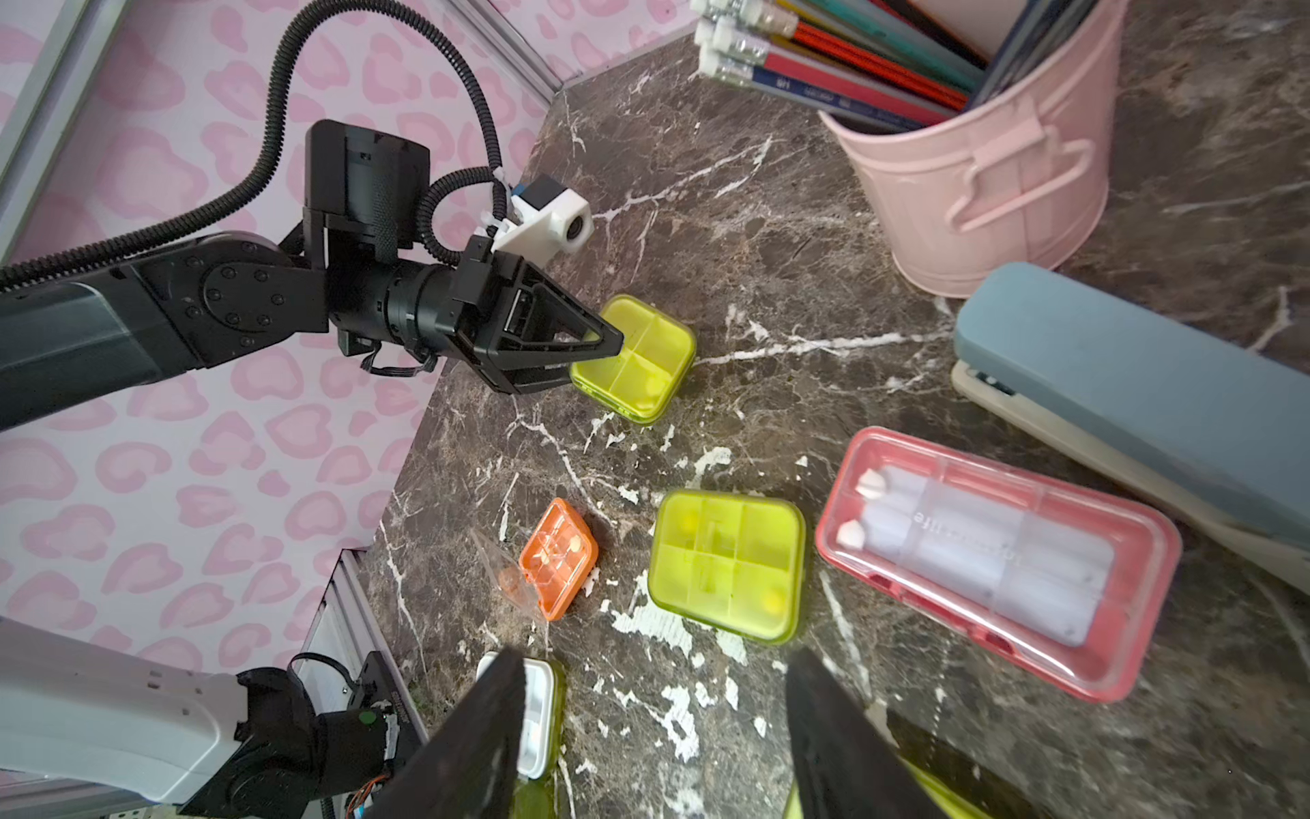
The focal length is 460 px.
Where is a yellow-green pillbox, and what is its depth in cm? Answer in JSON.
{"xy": [647, 367], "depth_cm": 31.0}
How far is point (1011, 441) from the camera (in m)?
0.209
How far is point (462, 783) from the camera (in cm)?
6.6
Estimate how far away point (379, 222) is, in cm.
28.9
